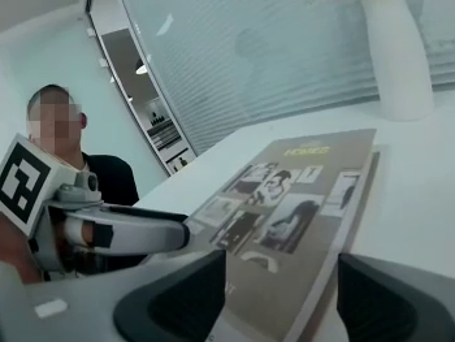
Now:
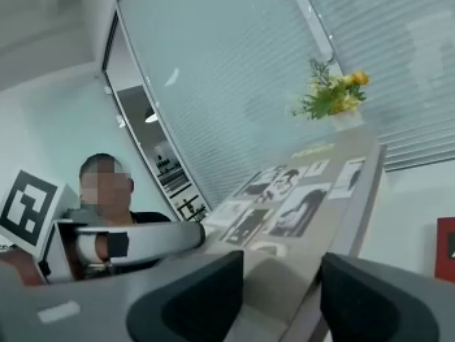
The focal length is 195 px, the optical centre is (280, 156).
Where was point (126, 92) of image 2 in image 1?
[112, 37]
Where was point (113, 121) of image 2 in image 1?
[96, 65]
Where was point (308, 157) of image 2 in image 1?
moved
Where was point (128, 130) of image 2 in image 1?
[114, 81]
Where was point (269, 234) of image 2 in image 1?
moved
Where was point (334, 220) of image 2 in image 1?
moved
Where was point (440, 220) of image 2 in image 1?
out of view
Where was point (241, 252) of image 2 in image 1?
on the gripper
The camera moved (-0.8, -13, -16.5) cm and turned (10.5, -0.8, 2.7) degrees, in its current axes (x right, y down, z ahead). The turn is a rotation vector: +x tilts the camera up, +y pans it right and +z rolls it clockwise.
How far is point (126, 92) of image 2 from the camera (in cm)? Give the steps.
Match in image 1: (112, 37)
Lens distortion: too large to triangulate
Depth ≈ 198.2 cm
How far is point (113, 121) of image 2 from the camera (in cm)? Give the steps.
Match in image 1: (96, 65)
Lens distortion: too large to triangulate
Depth ≈ 166.4 cm
